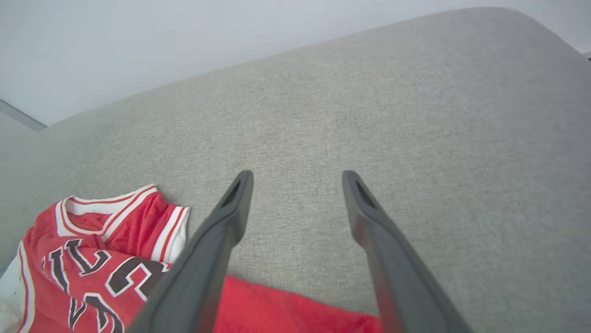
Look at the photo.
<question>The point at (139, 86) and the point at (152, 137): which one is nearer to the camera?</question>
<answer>the point at (152, 137)</answer>
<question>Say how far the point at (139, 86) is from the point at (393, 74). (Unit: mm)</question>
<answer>~661 millimetres</answer>
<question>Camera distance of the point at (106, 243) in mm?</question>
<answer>~233 millimetres</answer>
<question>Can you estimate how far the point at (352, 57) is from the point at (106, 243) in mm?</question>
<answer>~379 millimetres</answer>
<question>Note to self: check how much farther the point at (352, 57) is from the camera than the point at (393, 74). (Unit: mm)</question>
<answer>~43 millimetres</answer>
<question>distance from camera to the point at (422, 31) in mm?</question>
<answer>~321 millimetres</answer>
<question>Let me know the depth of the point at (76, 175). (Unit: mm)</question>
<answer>~338 millimetres</answer>
